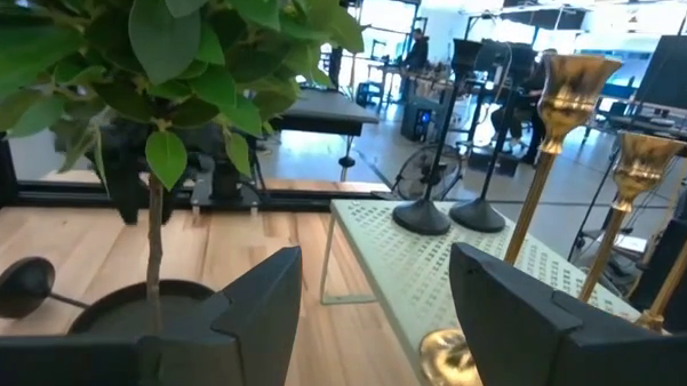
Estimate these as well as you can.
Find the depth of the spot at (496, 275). It's roughly 8.2 cm from the lens.
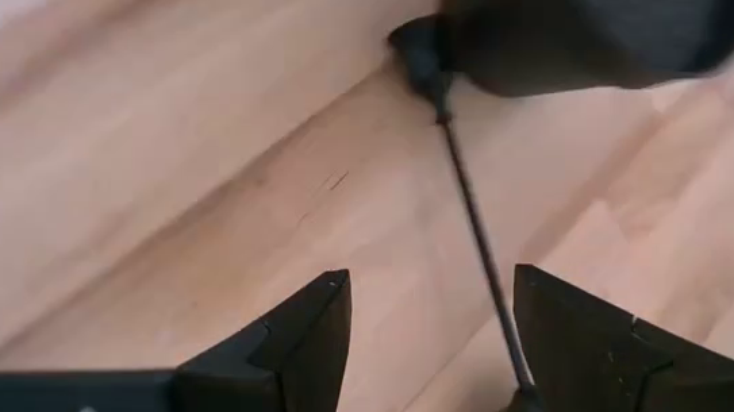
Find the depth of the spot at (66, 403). It's roughly 3.6 cm from the lens.
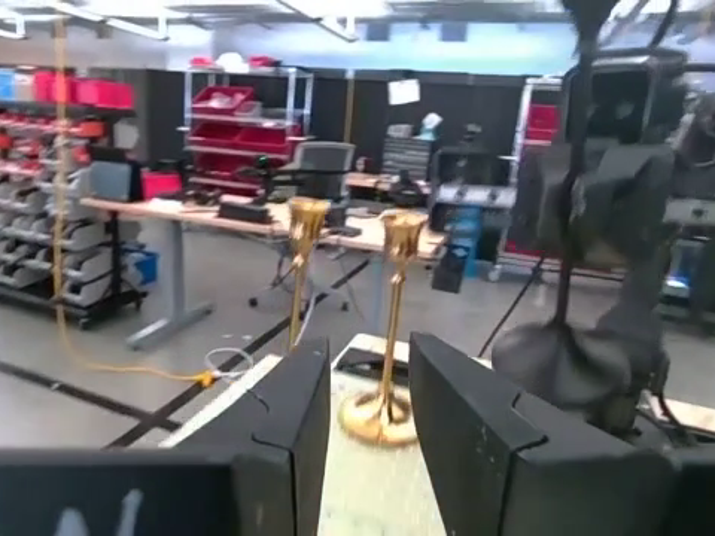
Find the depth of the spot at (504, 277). It's roughly 437.5 cm from the lens.
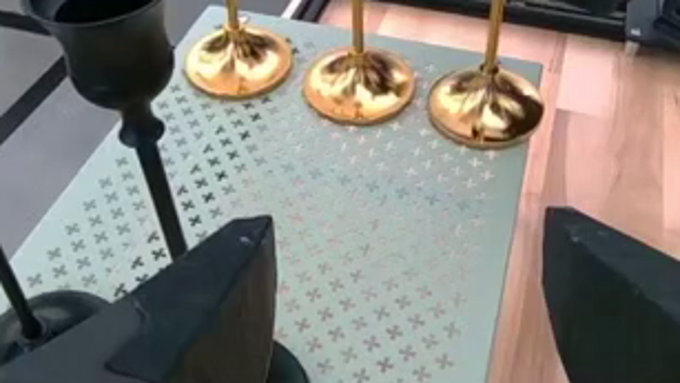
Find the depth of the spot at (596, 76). It's roughly 66.1 cm from the lens.
